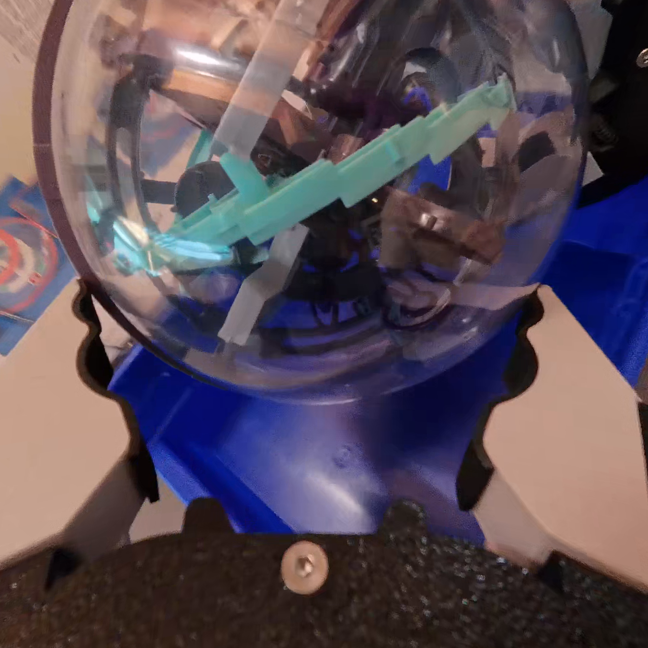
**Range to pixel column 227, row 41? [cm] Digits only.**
7.5

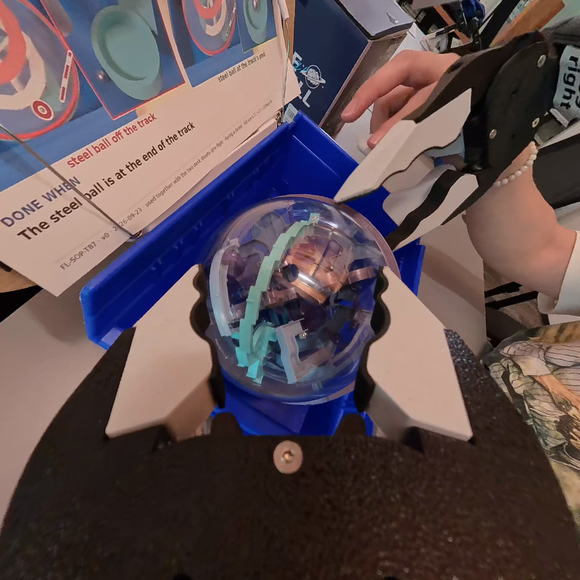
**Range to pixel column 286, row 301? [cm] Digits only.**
13.3

